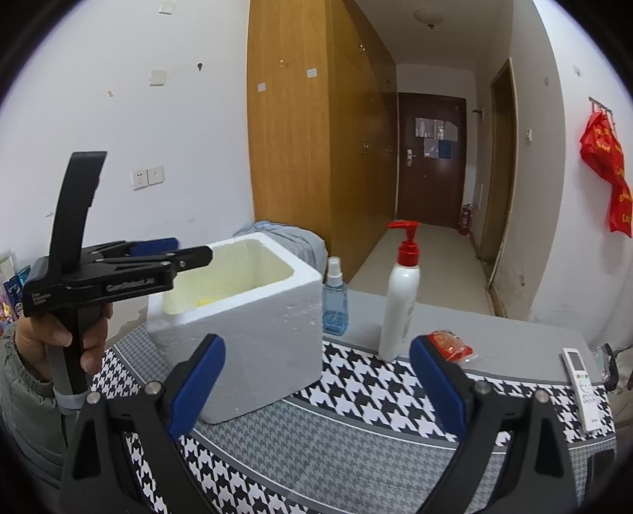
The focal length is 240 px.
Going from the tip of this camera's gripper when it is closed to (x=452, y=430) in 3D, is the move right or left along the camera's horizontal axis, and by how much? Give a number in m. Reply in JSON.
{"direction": "right", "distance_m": 0.046}

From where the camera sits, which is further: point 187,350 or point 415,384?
point 415,384

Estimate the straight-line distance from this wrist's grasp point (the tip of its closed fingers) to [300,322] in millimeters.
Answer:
116

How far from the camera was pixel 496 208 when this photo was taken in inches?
78.75

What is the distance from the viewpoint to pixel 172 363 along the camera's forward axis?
177 millimetres

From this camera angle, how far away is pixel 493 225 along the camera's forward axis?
209.6cm

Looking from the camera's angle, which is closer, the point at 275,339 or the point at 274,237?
the point at 275,339

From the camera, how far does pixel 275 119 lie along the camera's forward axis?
127.4 centimetres

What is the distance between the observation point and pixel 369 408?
261mm

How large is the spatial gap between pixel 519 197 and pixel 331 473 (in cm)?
193.0

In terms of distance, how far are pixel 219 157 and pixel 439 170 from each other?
309.4 cm

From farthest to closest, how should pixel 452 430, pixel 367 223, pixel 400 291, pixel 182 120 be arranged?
1. pixel 367 223
2. pixel 182 120
3. pixel 400 291
4. pixel 452 430

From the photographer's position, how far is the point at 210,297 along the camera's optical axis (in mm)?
341

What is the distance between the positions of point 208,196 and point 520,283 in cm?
198.9

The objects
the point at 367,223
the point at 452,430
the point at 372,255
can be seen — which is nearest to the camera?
the point at 452,430

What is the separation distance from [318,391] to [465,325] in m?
0.289

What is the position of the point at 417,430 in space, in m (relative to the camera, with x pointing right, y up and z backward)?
(0.119, -0.191, -0.221)

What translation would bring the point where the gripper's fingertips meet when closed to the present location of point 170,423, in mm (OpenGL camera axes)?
(-48, -13, 74)

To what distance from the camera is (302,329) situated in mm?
247

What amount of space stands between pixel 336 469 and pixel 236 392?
5.45 inches

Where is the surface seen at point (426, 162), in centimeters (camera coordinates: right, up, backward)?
(162.3, 157.8, -309.2)

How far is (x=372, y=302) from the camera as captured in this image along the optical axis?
0.465m

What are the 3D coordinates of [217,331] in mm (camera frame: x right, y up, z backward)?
(-86, -54, -192)

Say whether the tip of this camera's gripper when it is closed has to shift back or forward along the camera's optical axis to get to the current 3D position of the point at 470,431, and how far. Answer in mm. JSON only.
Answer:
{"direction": "back", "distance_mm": 81}

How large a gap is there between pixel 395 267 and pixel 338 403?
7.31 inches

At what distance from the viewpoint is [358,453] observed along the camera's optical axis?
0.206 m

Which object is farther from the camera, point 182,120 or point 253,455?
point 182,120
